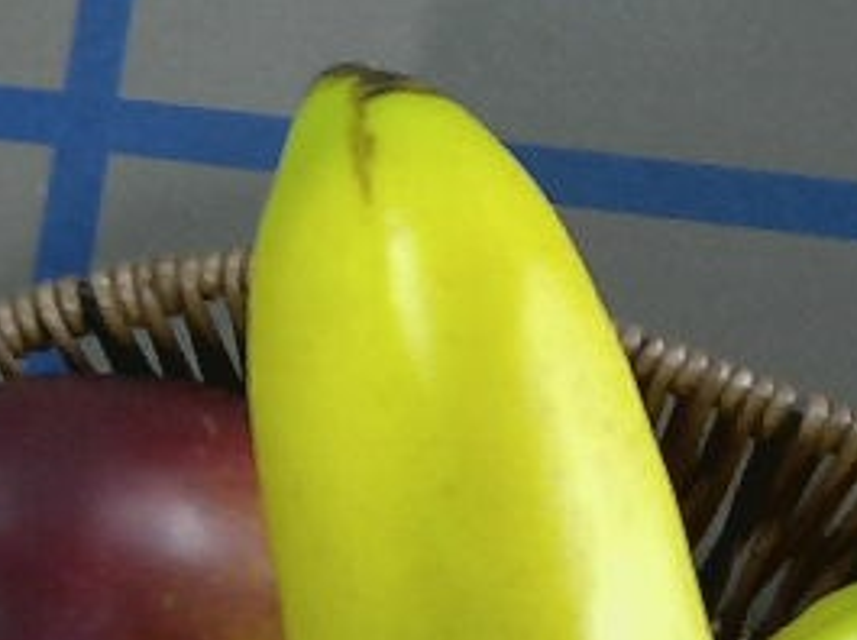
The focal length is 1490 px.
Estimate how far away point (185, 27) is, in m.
0.270
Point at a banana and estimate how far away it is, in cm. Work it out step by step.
Location: (496, 631)
Endpoints: (283, 604), (685, 537)
Size in pixels = sqrt((685 - 283)^2 + (604 - 537)^2) = 408 px
Real size: about 3.9 cm
Distance = focal length * real size / size in pixels = 1490 * 3.9 / 408 = 14.2 cm
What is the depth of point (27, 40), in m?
0.272
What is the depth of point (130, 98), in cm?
26.9
